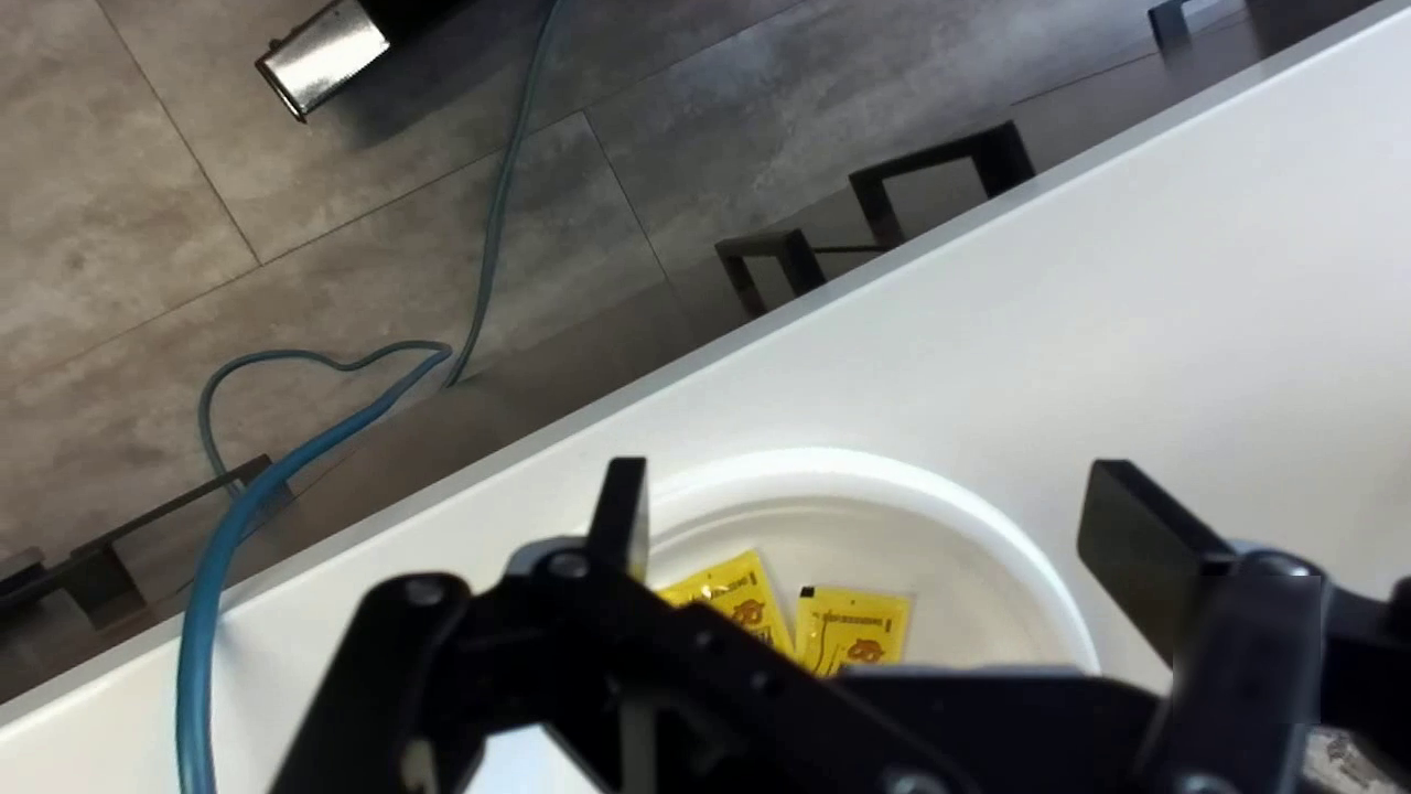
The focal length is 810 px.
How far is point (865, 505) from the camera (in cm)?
25.8
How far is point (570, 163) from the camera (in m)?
1.071
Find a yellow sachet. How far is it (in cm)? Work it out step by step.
Location: (850, 619)
Edge pixels: (798, 630), (904, 637)
Size in the image = sqrt((904 - 798)**2 + (637 - 630)**2) = 106 px
Real size ~ 3.7 cm
Distance from the camera = focal length * real size / size in the image = 810 * 3.7 / 106 = 28.3 cm
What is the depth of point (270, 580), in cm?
26.1
